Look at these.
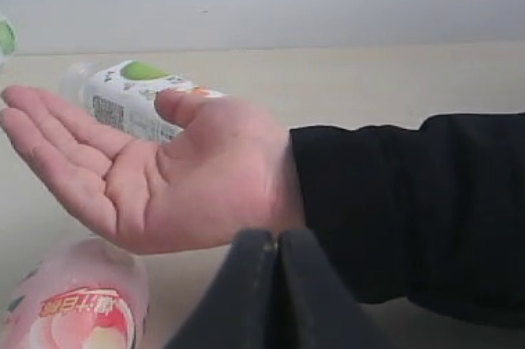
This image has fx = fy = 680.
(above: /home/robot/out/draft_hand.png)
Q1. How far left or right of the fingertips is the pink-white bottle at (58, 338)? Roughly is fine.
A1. 91mm left

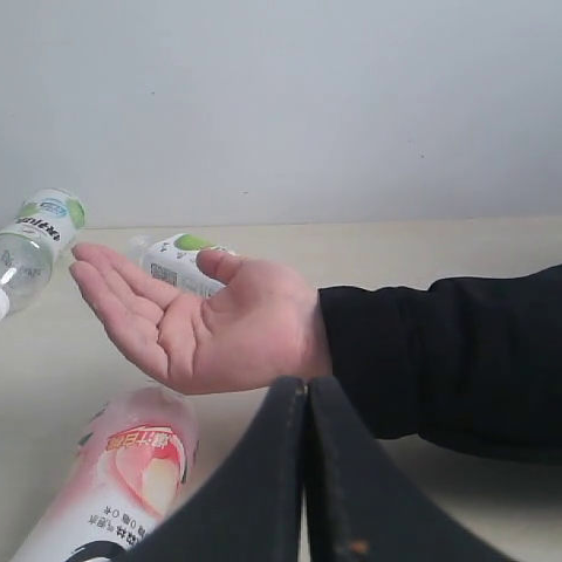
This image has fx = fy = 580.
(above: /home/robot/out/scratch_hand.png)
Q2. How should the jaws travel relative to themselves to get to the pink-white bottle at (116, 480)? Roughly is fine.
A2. 92mm left, 136mm down, 136mm forward

